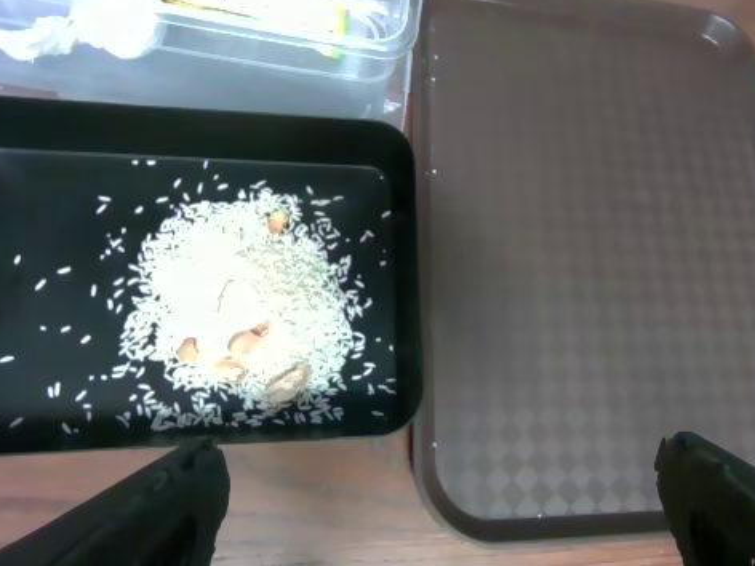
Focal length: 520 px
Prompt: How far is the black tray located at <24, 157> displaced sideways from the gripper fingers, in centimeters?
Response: 25 centimeters to the left.

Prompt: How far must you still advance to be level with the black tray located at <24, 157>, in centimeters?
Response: Approx. 24 centimeters.

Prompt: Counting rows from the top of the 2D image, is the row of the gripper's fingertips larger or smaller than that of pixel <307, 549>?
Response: Smaller.

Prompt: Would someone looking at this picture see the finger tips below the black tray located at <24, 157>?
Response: Yes.

